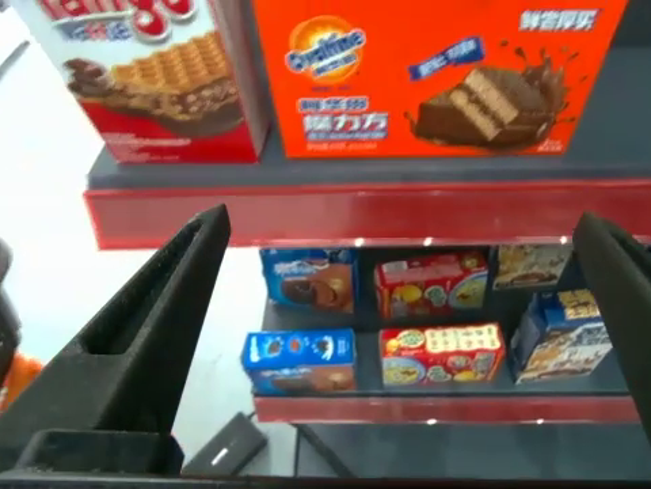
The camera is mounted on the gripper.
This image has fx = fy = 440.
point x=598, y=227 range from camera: 10.7cm
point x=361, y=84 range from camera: 22.2cm
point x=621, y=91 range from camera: 28.0cm
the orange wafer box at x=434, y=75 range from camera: 21.5cm
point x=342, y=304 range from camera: 61.0cm
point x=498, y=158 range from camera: 25.0cm
